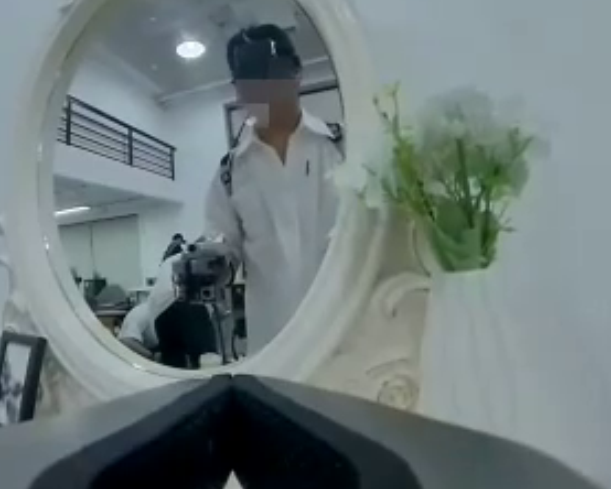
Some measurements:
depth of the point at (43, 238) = 40.3 centimetres
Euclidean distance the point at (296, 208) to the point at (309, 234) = 3.3 centimetres
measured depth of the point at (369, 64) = 30.7 centimetres
